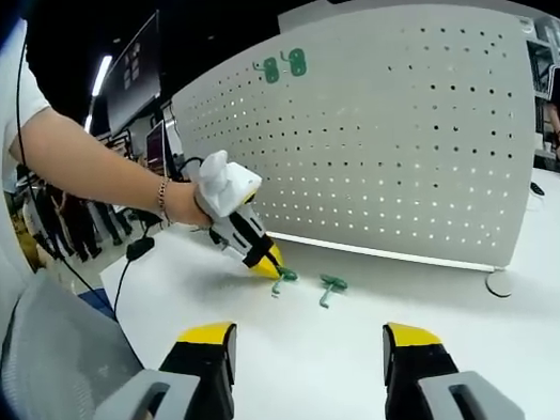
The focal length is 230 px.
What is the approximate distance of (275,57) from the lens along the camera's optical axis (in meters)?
0.299

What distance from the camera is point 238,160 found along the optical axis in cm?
44.7

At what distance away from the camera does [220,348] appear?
7.8 centimetres

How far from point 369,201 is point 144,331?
411 millimetres

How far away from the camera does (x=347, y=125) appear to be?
286 mm

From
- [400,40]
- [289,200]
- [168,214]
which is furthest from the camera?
[289,200]

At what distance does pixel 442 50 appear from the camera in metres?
0.162

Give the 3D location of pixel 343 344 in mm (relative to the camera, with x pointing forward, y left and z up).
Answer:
(213, -67, -150)

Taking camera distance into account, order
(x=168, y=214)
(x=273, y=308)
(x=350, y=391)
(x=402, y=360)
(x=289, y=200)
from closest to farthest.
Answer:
(x=402, y=360), (x=350, y=391), (x=273, y=308), (x=168, y=214), (x=289, y=200)

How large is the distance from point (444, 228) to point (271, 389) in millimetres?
300

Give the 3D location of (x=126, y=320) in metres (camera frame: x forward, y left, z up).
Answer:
(0.306, 0.287, -0.192)

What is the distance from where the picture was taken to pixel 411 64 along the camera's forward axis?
19.6 centimetres

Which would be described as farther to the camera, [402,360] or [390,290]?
[390,290]

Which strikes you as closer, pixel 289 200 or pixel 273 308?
pixel 273 308

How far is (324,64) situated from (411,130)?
0.490 ft

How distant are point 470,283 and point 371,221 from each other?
0.185 meters

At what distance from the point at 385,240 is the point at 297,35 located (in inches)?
13.62

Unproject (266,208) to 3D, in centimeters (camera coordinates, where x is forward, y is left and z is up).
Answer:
(45.7, 2.7, 0.2)

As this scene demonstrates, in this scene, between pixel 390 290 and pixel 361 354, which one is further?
pixel 390 290

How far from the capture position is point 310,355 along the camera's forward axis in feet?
0.692

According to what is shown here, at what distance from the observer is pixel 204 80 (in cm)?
41.0

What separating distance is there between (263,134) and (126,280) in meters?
0.451

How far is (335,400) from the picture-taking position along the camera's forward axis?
153mm
